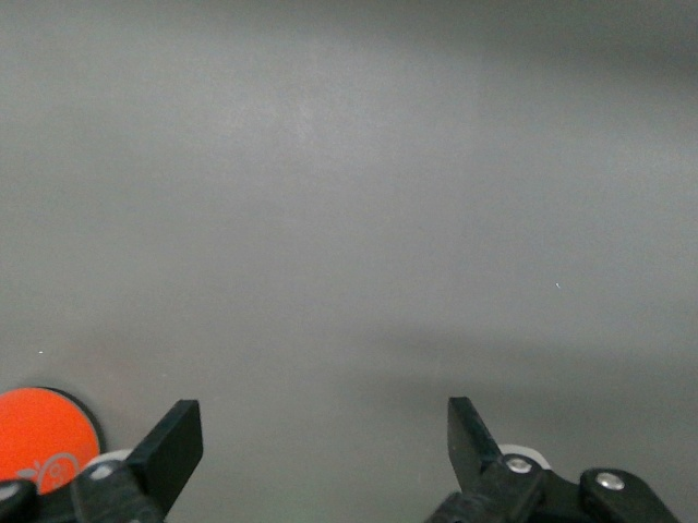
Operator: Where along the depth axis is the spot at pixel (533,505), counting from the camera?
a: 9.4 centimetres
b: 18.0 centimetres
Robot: a
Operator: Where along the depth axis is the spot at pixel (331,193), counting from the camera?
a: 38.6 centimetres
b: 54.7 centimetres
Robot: b
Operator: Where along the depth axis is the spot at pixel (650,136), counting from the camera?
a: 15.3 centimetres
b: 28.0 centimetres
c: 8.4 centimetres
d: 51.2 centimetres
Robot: d
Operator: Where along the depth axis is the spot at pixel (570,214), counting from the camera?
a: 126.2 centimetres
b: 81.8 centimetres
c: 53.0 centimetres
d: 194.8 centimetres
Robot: c
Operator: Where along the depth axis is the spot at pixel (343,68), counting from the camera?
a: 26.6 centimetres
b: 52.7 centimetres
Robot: b
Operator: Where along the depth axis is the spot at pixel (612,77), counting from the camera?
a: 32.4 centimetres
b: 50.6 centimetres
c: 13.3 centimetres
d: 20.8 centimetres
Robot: b
